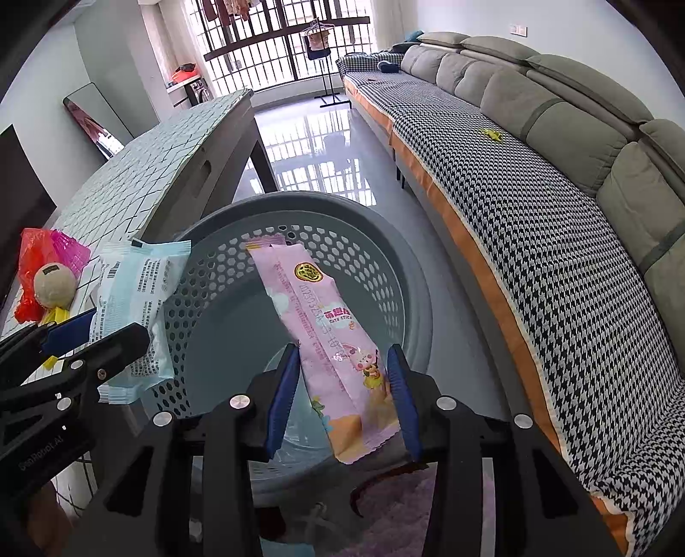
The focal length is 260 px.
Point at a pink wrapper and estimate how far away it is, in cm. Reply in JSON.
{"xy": [343, 370], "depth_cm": 10.5}
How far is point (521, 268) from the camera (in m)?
0.47
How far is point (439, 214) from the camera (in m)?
0.80
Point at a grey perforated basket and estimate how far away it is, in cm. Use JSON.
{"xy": [227, 333], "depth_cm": 31.8}
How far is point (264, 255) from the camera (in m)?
0.14
